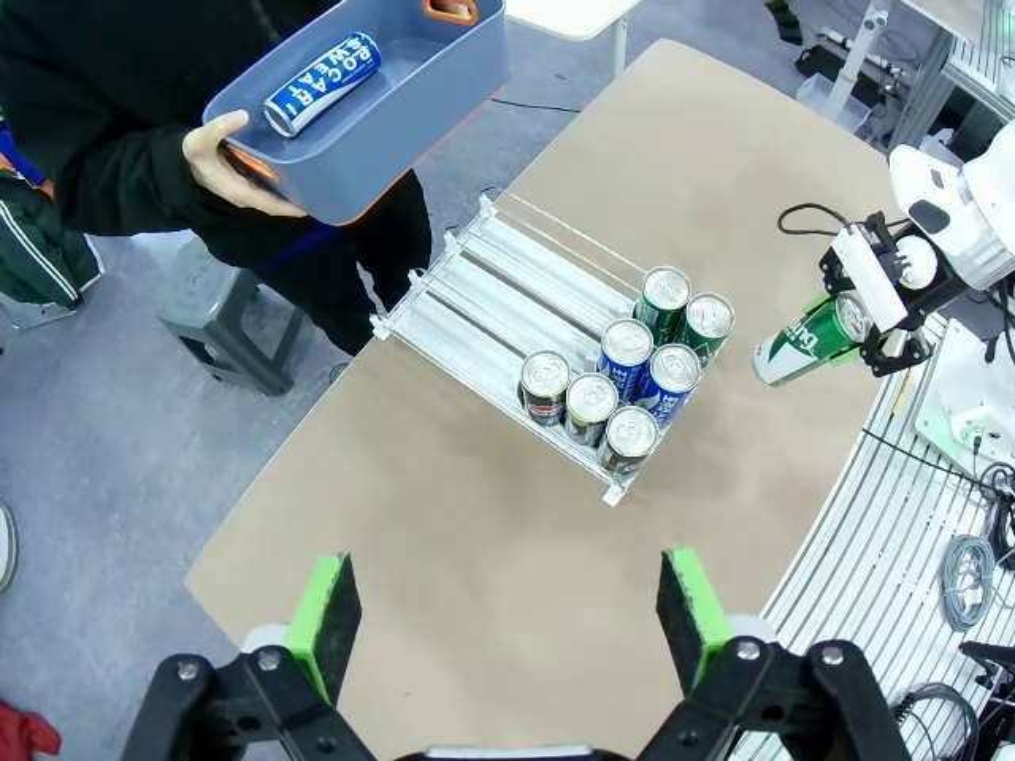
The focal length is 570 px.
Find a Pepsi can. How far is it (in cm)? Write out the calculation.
Position in the image: (671, 379)
Edges: (649, 370), (687, 396)
Apparent size = sqrt((687 - 649)^2 + (396 - 370)^2) = 46 px
Real size: about 4.5 cm
Distance from the camera = focal length * real size / apparent size = 570 * 4.5 / 46 = 55.8 cm
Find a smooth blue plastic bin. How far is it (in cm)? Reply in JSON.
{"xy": [446, 62], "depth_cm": 45.7}
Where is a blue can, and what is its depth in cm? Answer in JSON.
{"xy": [351, 62], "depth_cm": 51.8}
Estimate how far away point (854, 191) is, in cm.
76.1
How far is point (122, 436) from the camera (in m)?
1.676
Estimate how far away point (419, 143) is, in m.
0.508
